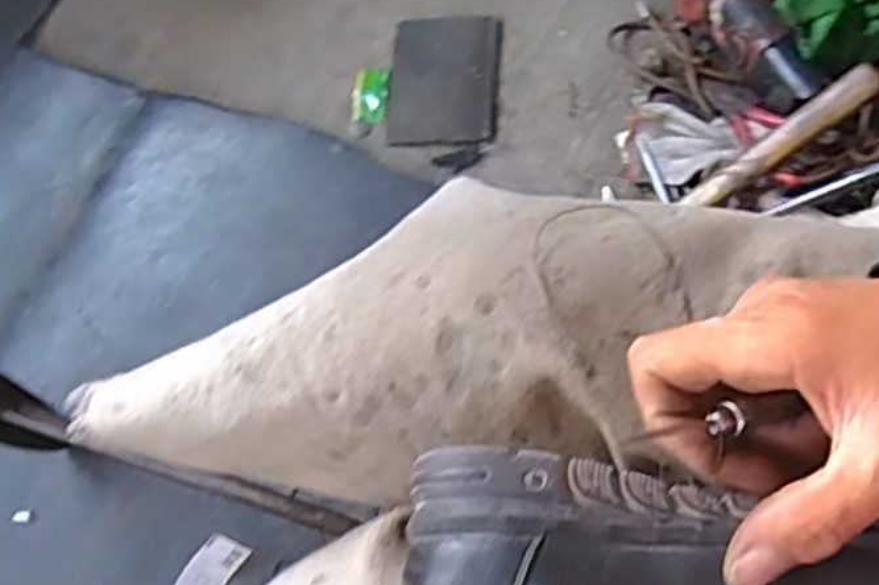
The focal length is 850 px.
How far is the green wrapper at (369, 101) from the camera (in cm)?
89.9
